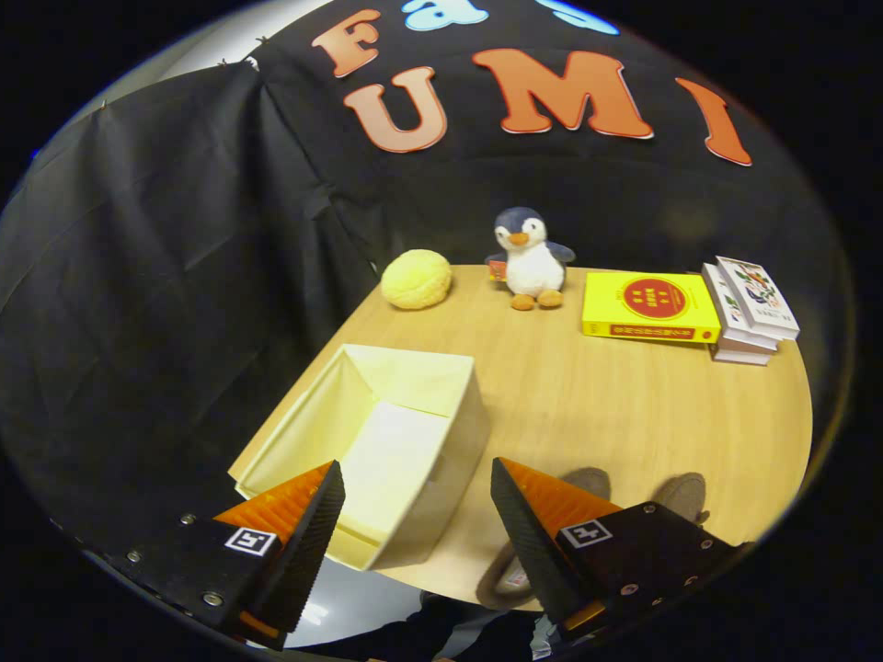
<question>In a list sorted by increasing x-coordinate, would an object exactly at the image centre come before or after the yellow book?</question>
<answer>before</answer>
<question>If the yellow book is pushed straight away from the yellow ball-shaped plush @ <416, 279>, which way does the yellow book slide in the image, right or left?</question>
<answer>right</answer>
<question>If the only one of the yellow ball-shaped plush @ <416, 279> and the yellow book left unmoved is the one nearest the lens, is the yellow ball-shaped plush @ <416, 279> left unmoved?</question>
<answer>no</answer>
